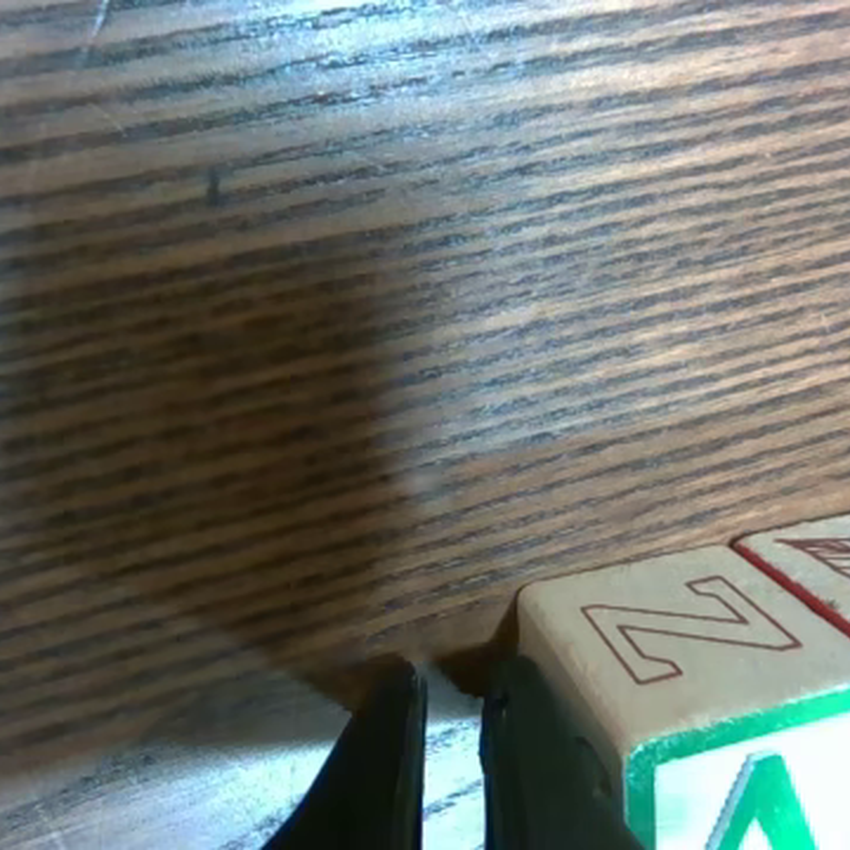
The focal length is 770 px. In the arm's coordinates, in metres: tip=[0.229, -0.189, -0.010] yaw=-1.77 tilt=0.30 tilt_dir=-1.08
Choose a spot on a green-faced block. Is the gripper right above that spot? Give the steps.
Green-faced block: pixel (714, 709)
Going straight down, the gripper lands at: (434, 687)
Offset right in the picture ≈ 0.020 m
Offset up in the picture ≈ 0.013 m (measured parallel to the ground, though from here the point appears below the landing spot)
Picture right, in the arm's axes = (cos(yaw), sin(yaw)) = (cos(-1.77), sin(-1.77)) = (-0.198, -0.980)
Picture up, in the arm's axes = (-sin(yaw), cos(yaw)) = (0.980, -0.198)
Move = offset right × picture right + offset up × picture up = 0.020 × (-0.198, -0.980) + 0.013 × (0.980, -0.198) = (0.009, -0.022) m
Target = tip + move = (0.229, -0.189) + (0.009, -0.022) = (0.238, -0.211) m
Length of the move = √(0.009² + (-0.022)²) = 0.024 m
Lined up (within 0.02 m)? 0.024 ≥ 0.02, so no
